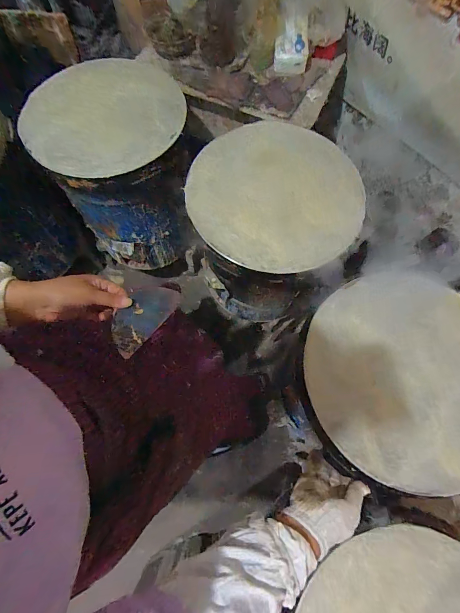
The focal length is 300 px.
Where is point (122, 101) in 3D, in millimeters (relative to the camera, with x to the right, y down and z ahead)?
(-266, -506, 746)

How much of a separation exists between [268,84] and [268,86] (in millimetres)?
14

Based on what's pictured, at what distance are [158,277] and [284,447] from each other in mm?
815

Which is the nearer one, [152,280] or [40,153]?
[40,153]

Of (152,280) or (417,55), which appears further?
(152,280)

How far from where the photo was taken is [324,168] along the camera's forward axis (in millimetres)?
686

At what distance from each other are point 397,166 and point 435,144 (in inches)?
5.05

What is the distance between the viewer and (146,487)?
51.6 cm

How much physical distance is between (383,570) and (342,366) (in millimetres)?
312

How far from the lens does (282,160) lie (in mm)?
682

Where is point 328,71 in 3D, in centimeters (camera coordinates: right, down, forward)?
(27.9, -66.6, 85.4)

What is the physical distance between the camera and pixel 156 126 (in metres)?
0.73

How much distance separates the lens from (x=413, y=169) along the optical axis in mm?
994

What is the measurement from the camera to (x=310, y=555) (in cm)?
37.8

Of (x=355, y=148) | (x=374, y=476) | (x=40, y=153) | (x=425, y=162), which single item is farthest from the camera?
(x=355, y=148)

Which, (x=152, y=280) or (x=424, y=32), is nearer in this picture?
(x=424, y=32)

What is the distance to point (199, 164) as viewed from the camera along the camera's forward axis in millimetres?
690

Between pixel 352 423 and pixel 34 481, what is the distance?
0.46 metres

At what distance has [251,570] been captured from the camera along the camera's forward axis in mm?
358

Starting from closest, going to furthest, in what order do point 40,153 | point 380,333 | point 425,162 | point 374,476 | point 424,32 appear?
point 374,476 → point 380,333 → point 40,153 → point 424,32 → point 425,162

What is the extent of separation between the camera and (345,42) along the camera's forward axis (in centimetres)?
87.5

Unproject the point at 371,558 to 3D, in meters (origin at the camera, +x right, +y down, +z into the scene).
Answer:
(0.221, 0.394, 0.472)

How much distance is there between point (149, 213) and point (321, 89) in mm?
580
